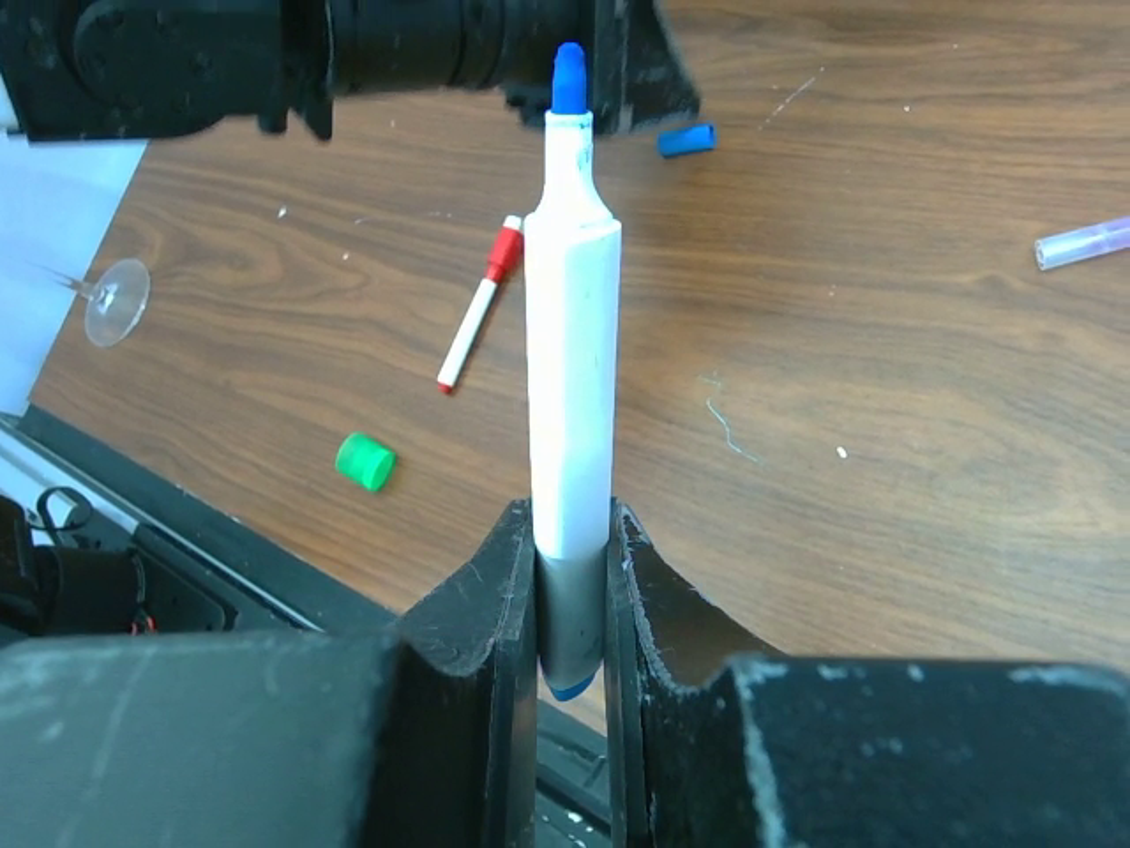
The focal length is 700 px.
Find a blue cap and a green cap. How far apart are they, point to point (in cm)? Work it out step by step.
Blue cap: at (693, 140), depth ≈ 37.5 cm
Green cap: at (366, 460), depth ≈ 40.7 cm
Offset in the image plane ≈ 25.5 cm
Depth offset = 40.7 - 37.5 = 3.2 cm
Distance = √(offset in the image plane² + depth offset²) = √(25.5² + 3.2²) = 25.7 cm
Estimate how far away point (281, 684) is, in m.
0.03
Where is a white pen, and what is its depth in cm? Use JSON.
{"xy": [571, 228], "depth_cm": 8.8}
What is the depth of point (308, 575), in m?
0.43
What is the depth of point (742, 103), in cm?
37.8
